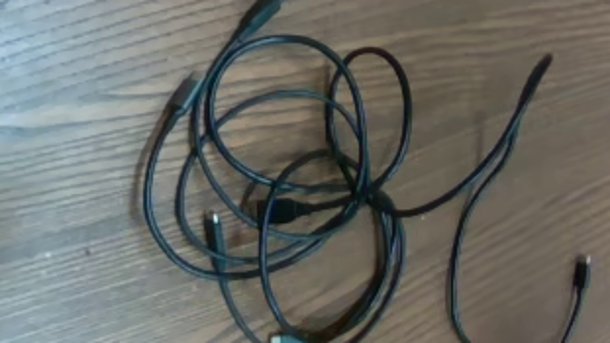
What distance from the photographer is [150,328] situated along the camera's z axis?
38.9 centimetres

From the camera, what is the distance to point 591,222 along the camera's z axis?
631 mm

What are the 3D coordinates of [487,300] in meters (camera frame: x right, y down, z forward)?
(0.146, 0.107, 0.562)

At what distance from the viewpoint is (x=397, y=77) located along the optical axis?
48.8cm

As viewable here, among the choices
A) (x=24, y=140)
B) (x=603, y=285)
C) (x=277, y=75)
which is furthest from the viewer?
(x=603, y=285)

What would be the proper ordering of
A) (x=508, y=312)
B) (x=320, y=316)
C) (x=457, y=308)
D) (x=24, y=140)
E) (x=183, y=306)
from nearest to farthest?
(x=24, y=140), (x=183, y=306), (x=320, y=316), (x=457, y=308), (x=508, y=312)

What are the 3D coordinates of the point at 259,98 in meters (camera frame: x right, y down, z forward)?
(-0.031, -0.048, 0.422)

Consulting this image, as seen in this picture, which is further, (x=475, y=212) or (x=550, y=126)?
(x=550, y=126)

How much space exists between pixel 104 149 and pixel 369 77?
203mm

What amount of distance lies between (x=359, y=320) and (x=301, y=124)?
0.15 metres

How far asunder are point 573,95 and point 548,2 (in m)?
0.09

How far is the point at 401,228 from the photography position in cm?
49.7

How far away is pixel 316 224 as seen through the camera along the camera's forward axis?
45.6cm

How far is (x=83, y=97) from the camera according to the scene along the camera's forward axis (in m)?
0.35

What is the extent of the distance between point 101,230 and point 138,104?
79 millimetres

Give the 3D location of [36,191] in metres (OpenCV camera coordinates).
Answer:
(-0.152, 0.011, 0.342)

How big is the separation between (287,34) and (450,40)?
0.15m

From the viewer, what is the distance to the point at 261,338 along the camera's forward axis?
0.44 meters

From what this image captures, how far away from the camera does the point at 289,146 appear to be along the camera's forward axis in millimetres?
438

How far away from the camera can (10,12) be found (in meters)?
0.33

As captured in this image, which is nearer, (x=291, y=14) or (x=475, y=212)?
(x=291, y=14)

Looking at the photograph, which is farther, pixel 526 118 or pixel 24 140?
pixel 526 118

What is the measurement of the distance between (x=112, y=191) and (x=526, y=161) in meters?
0.36
